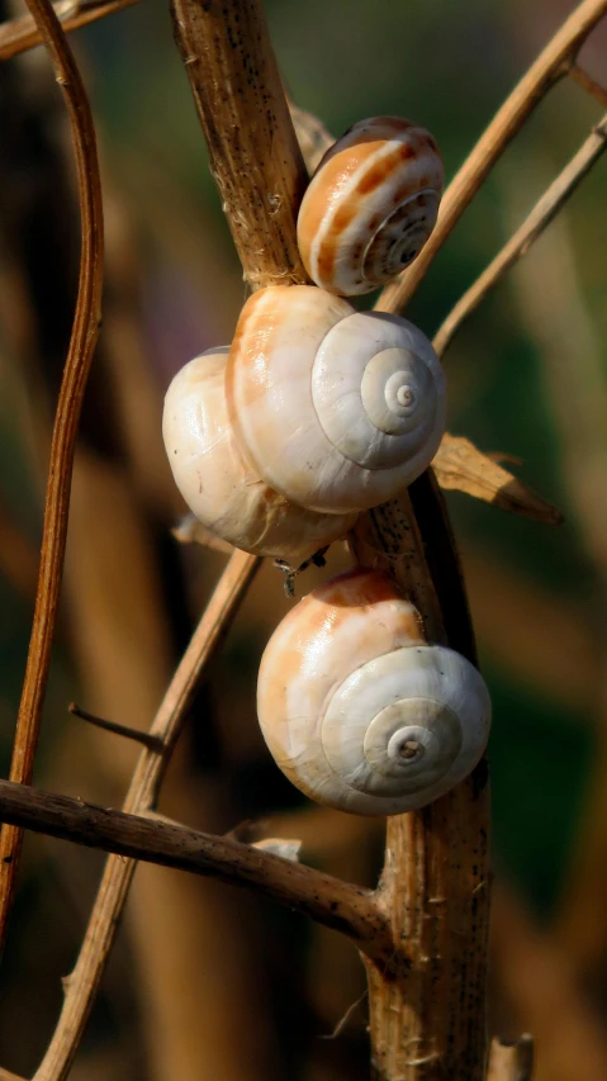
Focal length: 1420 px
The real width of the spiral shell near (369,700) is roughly 14 millimeters.
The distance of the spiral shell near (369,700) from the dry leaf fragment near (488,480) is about 21 millimeters.
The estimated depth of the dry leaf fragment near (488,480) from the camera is 96 millimeters.
